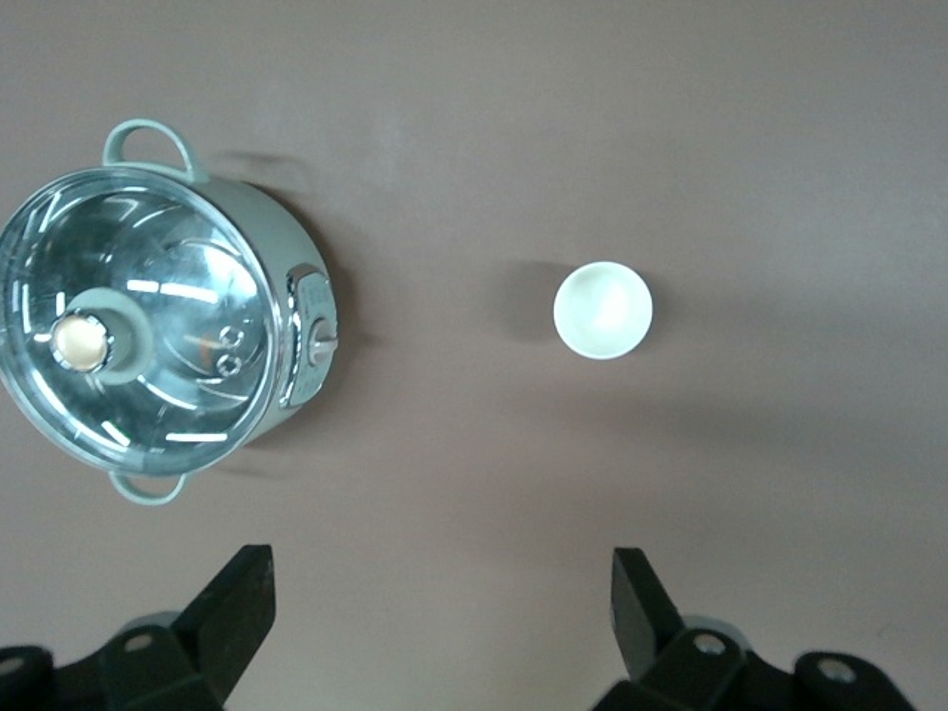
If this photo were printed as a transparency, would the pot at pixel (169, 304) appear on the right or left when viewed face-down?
Right

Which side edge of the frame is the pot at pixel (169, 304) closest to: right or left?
Left

